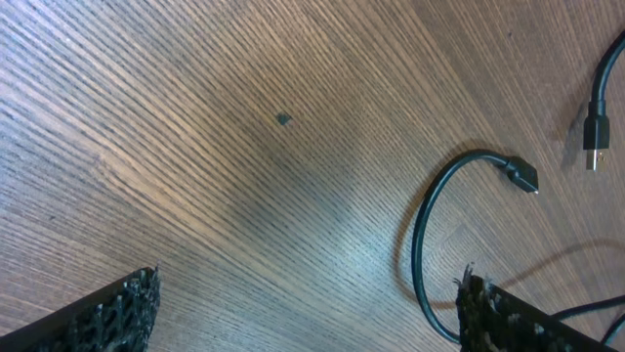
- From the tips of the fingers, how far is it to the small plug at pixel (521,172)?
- I'd put it at 6.2 in.
